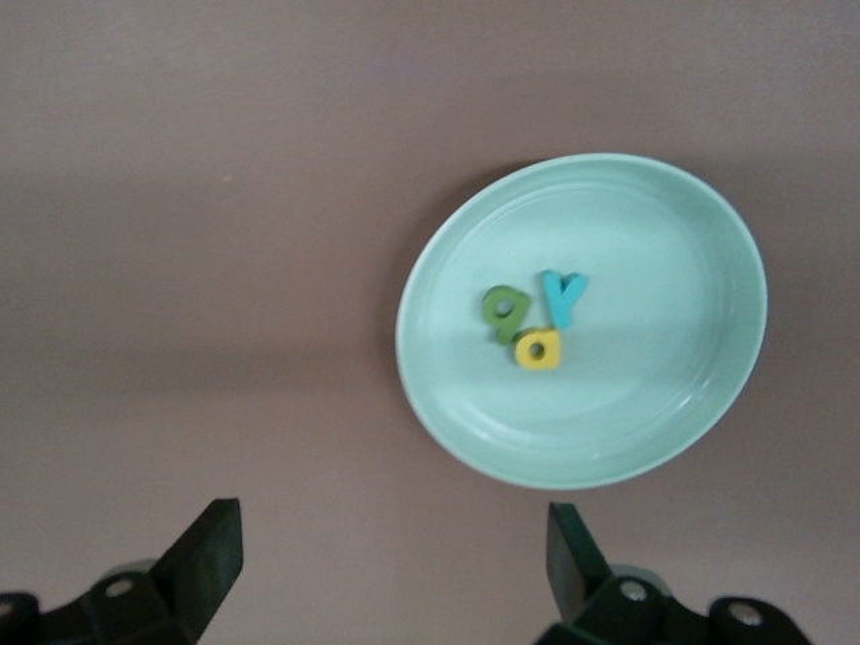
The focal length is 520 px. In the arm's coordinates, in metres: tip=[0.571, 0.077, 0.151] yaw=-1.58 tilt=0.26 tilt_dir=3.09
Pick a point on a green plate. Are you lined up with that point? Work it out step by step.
Green plate: at (661, 341)
Spot straight below the gripper: (413, 343)
Offset right in the picture ≈ 0.145 m
Offset up in the picture ≈ -0.008 m
Picture right, in the arm's axes = (cos(yaw), sin(yaw)) = (cos(-1.58), sin(-1.58)) = (-0.009, -1.000)
Picture up, in the arm's axes = (-sin(yaw), cos(yaw)) = (1.000, -0.009)
Move = offset right × picture right + offset up × picture up = 0.145 × (-0.009, -1.000) + (-0.008) × (1.000, -0.009) = (-0.009, -0.145) m
Goal = tip + move = (0.571, 0.077) + (-0.009, -0.145) = (0.562, -0.068) m
Length of the move = √((-0.009)² + (-0.145)²) = 0.145 m
Lined up (within 0.02 m)? 0.145 ≥ 0.02, so no
